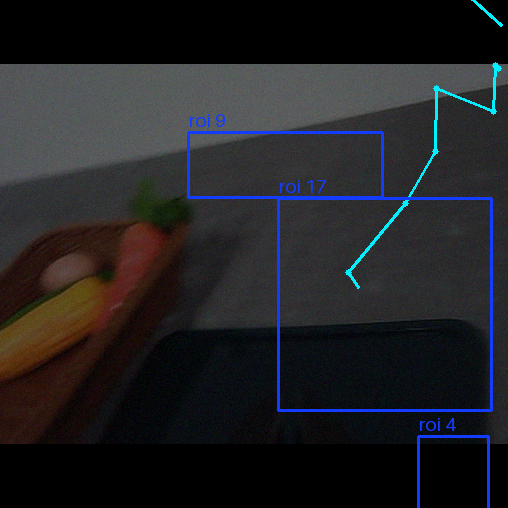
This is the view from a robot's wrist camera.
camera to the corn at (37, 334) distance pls 49.5 centimeters.
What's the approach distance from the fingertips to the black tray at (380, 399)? 21.5 centimeters.
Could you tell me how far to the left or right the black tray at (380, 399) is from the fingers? Right: 6.0 centimeters.
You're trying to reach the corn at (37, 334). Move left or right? Left.
